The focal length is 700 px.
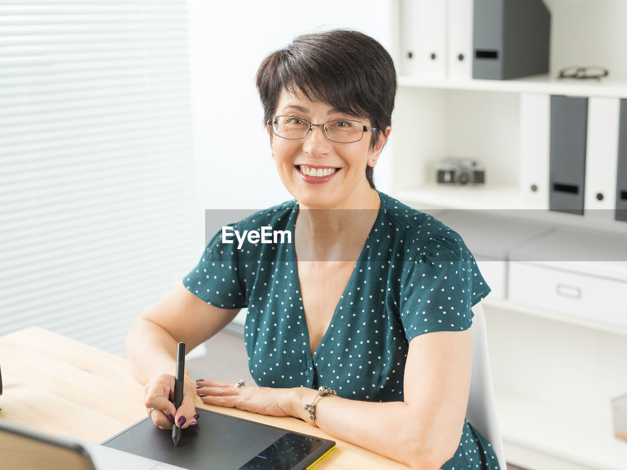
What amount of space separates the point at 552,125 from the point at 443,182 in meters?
0.55

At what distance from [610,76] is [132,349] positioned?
1648 mm

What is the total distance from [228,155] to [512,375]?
171 cm

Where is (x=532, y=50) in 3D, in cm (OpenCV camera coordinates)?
(68, -58, 217)

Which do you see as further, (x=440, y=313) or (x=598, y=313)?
(x=598, y=313)

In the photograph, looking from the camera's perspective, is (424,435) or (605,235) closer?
(424,435)

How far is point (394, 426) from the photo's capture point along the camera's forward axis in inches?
42.8

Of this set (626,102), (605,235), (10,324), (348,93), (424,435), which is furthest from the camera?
(10,324)

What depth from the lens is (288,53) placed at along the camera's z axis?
1.33 meters

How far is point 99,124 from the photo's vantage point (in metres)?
2.89

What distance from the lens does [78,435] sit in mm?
1127

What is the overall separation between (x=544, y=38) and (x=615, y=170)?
542 millimetres

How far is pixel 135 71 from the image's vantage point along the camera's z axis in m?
2.99

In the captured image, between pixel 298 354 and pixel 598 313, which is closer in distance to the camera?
pixel 298 354

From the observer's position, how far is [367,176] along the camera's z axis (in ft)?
4.82

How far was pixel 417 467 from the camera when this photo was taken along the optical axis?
1.06m

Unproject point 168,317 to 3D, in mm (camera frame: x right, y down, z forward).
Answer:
(-311, 177, 1490)

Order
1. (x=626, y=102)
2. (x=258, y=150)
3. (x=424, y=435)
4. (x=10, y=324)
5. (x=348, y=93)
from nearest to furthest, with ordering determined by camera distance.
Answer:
1. (x=424, y=435)
2. (x=348, y=93)
3. (x=626, y=102)
4. (x=10, y=324)
5. (x=258, y=150)

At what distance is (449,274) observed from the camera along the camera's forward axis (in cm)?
123

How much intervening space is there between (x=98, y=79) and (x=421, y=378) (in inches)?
86.4

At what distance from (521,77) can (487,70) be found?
13 centimetres

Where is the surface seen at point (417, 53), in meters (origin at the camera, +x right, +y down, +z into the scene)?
(0.34, -0.60, 2.28)

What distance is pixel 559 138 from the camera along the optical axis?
2.02 metres
